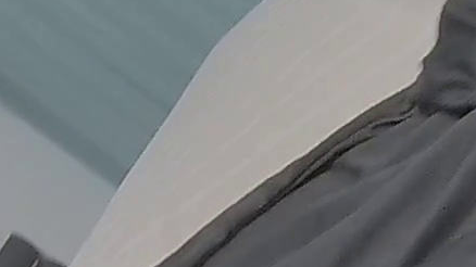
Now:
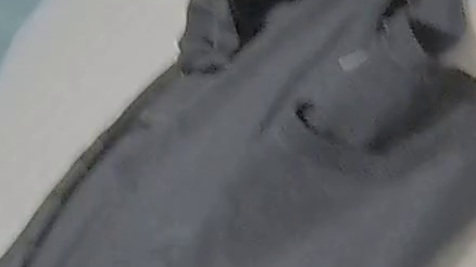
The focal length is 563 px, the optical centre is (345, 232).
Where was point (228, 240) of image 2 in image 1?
out of view
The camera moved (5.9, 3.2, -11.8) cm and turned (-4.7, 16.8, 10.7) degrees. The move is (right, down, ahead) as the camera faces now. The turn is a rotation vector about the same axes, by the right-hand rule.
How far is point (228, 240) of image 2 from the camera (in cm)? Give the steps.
In image 1: out of view, so can't triangulate
Depth by eye ~ 26.9 cm
